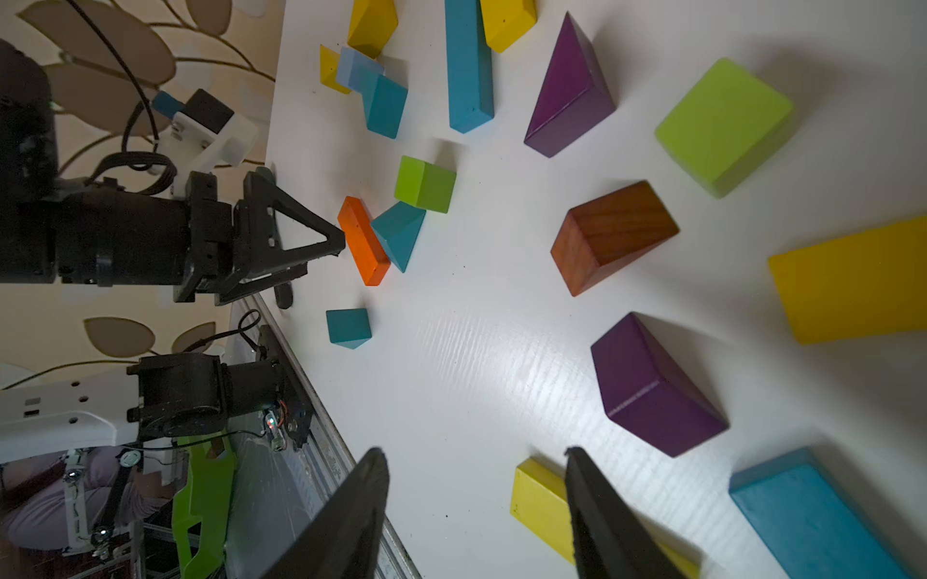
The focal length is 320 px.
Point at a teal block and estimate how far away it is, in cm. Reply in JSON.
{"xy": [397, 226], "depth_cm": 25.7}
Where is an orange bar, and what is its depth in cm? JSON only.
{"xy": [372, 260], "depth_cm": 29.4}
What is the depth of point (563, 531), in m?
0.167
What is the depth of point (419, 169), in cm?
22.1
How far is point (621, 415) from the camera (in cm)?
13.5
